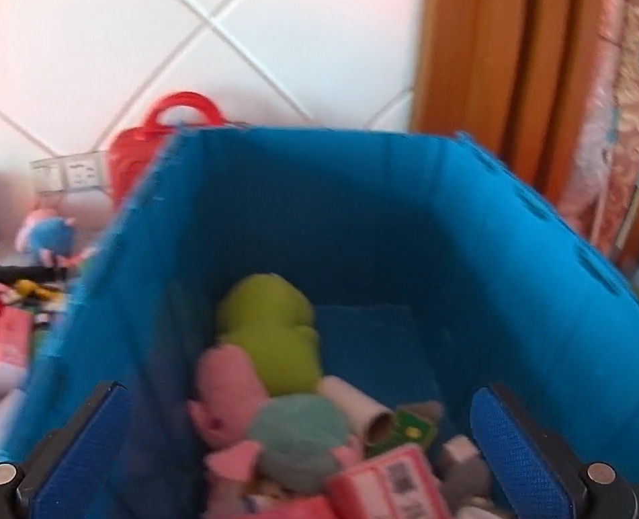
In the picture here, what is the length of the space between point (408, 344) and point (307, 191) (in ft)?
0.911

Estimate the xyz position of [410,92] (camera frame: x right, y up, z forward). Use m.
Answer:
(0.216, 0.390, 0.900)

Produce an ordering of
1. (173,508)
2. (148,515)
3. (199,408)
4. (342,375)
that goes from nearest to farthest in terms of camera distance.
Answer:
(148,515), (173,508), (199,408), (342,375)

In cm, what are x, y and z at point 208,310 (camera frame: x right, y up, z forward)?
(-14.9, -6.9, 54.3)

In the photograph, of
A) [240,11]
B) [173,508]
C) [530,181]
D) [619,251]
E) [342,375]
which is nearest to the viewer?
[173,508]

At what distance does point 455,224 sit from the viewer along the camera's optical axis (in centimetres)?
54.2

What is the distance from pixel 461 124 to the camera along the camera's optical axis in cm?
85.5

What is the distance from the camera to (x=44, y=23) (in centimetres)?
58.4

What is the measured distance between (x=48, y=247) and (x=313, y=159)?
53.5 centimetres

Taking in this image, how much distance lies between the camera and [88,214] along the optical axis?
82.1 centimetres

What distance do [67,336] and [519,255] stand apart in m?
0.405

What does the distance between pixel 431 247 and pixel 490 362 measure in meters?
0.227

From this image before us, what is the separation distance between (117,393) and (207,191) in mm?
487

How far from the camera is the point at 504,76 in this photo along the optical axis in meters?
0.770

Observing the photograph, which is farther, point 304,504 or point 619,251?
point 619,251

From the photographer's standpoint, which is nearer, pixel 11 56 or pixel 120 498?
pixel 120 498

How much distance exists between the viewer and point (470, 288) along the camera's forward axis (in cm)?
49.7

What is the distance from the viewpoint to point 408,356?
60.3cm

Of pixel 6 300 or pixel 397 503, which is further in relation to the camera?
pixel 6 300

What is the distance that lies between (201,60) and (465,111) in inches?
22.47

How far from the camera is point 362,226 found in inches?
24.30

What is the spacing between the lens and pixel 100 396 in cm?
9.3

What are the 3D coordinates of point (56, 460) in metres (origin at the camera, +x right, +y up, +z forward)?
(-0.055, -0.042, 0.067)
